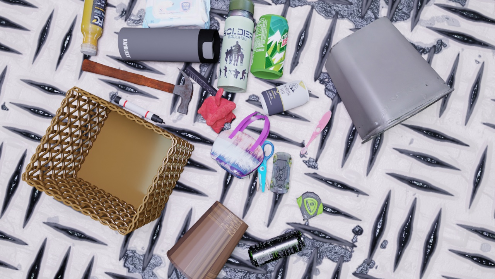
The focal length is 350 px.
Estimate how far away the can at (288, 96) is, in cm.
89.7
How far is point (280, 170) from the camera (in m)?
0.882
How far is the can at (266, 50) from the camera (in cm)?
89.8
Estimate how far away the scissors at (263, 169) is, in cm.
89.7
